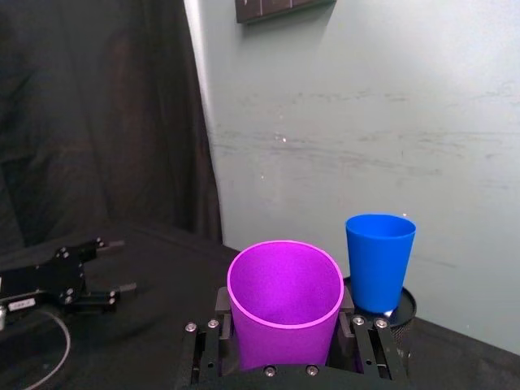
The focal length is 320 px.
physical length of the blue cup at (x=379, y=239): 9.7 centimetres
the blue cup at (x=379, y=239) breadth: 5.1 centimetres
the purple cup at (x=286, y=288) camera distance: 17.1 centimetres
